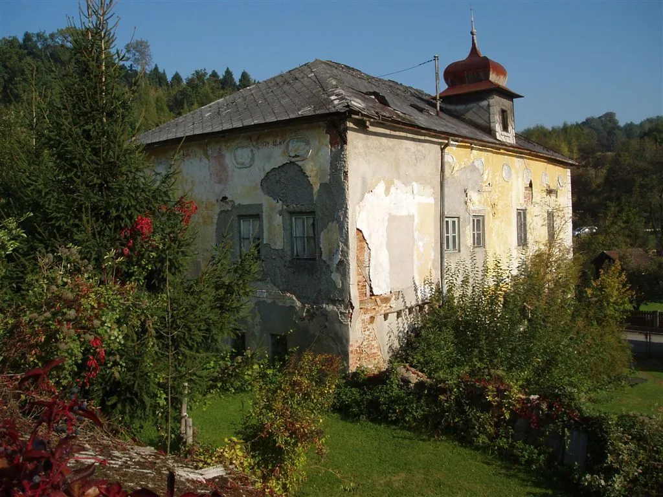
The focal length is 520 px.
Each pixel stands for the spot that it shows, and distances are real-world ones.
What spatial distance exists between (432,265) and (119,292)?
31.3 ft

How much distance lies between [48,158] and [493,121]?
14916 mm

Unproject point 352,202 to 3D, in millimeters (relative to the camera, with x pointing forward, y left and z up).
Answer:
(11602, -468, 1014)

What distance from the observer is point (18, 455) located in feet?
5.19

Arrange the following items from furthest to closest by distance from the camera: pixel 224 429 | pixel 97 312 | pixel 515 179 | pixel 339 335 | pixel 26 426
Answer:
pixel 515 179
pixel 339 335
pixel 224 429
pixel 97 312
pixel 26 426

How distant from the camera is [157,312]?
6.66 m

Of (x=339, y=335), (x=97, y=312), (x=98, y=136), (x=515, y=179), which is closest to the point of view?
(x=97, y=312)

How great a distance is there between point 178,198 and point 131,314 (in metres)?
2.97

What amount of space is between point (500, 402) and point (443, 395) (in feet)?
3.52

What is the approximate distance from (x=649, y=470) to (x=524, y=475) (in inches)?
72.0

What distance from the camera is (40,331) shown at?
205 inches

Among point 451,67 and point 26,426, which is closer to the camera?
point 26,426

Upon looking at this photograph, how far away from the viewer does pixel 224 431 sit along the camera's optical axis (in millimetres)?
9680

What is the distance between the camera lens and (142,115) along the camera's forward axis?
814 centimetres

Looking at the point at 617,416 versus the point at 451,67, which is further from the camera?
the point at 451,67

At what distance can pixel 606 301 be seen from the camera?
15180 millimetres

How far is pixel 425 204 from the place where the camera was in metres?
13.8

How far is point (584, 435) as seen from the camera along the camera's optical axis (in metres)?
8.33

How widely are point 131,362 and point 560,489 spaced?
6598mm

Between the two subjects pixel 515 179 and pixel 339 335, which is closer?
pixel 339 335

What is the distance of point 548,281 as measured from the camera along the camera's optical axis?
16.3m

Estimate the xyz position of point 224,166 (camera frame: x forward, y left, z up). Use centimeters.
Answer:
(1359, 279, 213)

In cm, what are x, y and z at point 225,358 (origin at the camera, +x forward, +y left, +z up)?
(814, 165, -171)
